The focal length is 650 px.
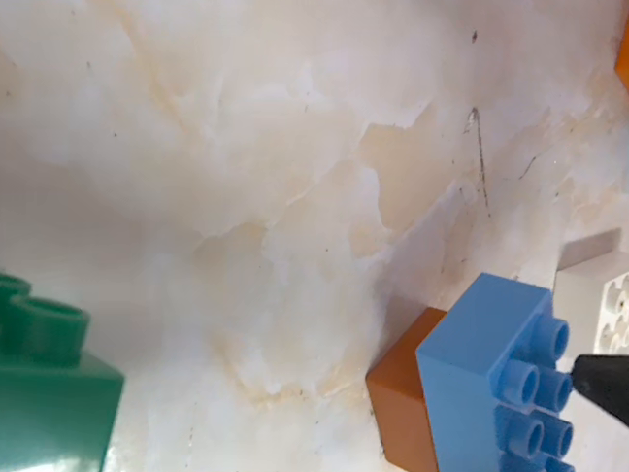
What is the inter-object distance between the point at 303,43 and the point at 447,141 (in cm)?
6.0

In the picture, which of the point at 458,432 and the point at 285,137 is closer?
the point at 285,137

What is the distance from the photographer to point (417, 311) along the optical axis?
6.97 inches

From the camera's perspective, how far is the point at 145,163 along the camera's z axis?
108 millimetres

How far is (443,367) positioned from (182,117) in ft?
0.25

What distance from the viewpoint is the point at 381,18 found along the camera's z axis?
0.15m

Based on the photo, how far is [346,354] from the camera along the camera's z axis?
0.511 ft

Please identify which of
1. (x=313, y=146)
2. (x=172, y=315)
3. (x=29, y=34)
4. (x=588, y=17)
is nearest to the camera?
(x=29, y=34)

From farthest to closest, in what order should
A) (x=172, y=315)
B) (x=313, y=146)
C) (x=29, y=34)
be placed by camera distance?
(x=313, y=146)
(x=172, y=315)
(x=29, y=34)

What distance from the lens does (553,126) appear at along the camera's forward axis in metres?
0.22

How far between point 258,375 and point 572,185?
0.16 m

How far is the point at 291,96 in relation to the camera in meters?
0.13

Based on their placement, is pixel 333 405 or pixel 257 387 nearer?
pixel 257 387

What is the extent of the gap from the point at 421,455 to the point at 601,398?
52mm

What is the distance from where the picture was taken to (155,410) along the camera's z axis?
0.12m

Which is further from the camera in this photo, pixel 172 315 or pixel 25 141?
pixel 172 315

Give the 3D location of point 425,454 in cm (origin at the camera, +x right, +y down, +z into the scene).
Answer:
(2.9, 5.3, 16.4)

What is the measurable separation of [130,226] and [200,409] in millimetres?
38

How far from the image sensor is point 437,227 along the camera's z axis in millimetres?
177

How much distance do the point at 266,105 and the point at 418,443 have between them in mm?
90

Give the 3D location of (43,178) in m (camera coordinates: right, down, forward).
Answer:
(-0.039, -0.008, 0.095)

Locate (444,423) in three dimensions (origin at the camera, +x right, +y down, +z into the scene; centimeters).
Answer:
(3.1, 4.2, 15.2)

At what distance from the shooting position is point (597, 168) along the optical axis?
261 mm
